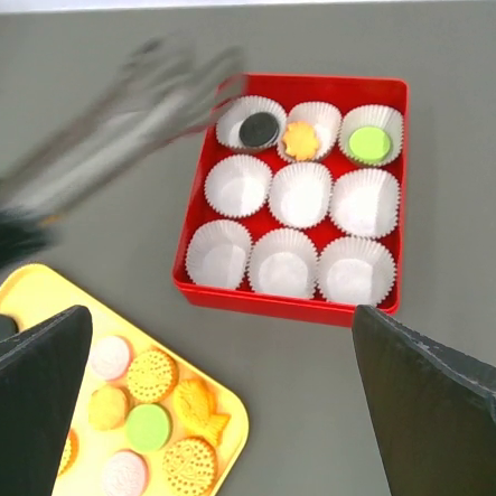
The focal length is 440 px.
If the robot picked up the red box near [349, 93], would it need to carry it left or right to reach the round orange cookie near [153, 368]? left
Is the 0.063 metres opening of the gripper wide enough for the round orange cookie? yes
